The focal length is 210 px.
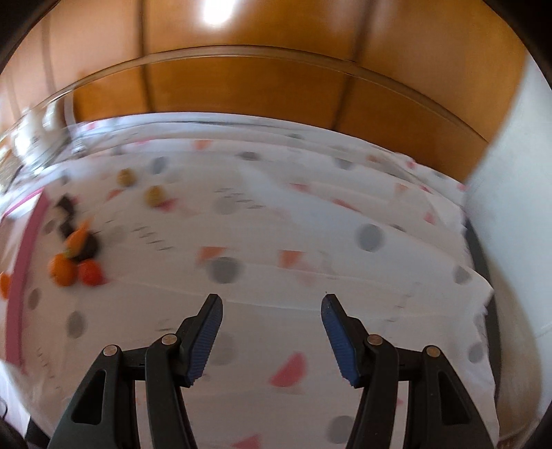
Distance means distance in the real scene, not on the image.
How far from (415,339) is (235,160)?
0.324 meters

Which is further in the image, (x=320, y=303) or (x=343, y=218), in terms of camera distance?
(x=343, y=218)

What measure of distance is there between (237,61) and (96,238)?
13.51 inches

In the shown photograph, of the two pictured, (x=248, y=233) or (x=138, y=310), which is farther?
(x=248, y=233)

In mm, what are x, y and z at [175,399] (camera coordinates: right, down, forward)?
(-28, 46, 44)

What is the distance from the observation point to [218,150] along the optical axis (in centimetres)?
27.7

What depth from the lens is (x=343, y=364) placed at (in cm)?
7.3

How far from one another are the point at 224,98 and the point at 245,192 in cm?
21.4

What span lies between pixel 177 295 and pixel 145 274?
0.045 meters

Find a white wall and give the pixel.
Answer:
(510, 207)

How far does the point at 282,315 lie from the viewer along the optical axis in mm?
189

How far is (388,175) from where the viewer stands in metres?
0.279

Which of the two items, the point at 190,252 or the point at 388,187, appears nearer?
the point at 190,252

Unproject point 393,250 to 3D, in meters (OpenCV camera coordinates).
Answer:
(0.136, 0.011, 0.209)

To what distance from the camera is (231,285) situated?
0.654ft

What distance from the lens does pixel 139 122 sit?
0.331 m

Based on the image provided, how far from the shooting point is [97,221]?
21.7cm

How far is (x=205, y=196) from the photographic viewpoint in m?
0.260
